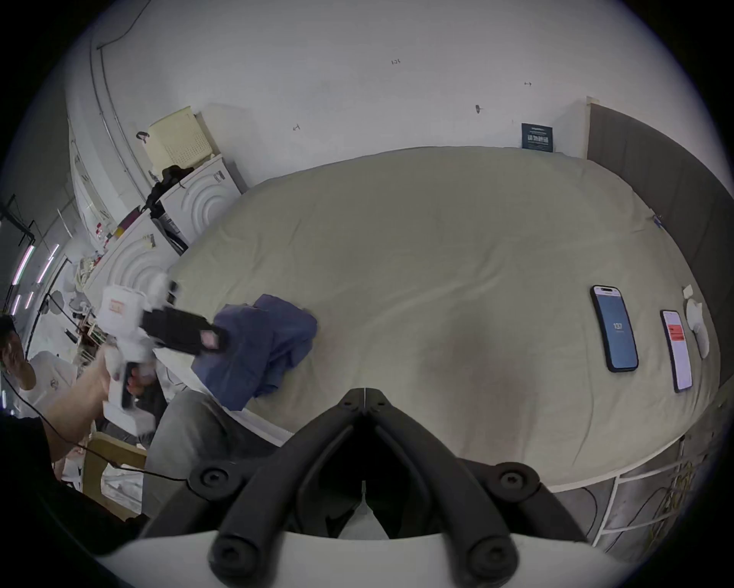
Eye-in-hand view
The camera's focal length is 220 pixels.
depth to point 310,372: 29.0 centimetres
point 481,306 range from camera: 28.4 centimetres
point 400,399 camera distance: 23.9 centimetres
